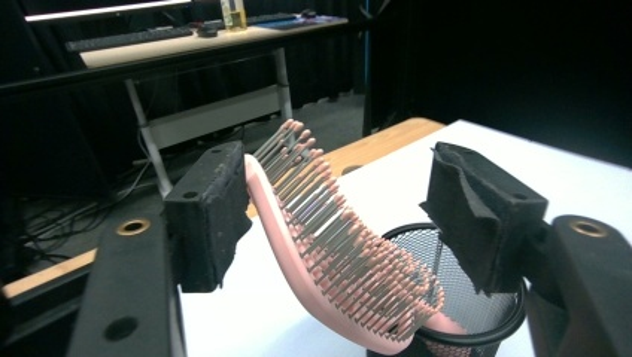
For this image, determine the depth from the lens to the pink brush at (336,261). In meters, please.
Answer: About 0.10 m
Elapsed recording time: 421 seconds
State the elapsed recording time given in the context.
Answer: 421 seconds
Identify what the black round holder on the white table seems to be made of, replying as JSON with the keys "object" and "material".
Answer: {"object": "black round holder", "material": "metal mesh"}
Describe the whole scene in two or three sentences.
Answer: A pink hairbrush with dense bristles stands in a black mesh holder on a white tabletop, with dark gripper fingers on either side of it. Behind it, a desk holding a keyboard and a few other items stands in a dim room with dark surroundings. Cables lie on the floor at the left.
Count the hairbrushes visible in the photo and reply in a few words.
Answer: One hairbrush
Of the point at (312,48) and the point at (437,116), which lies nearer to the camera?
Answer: The point at (437,116)
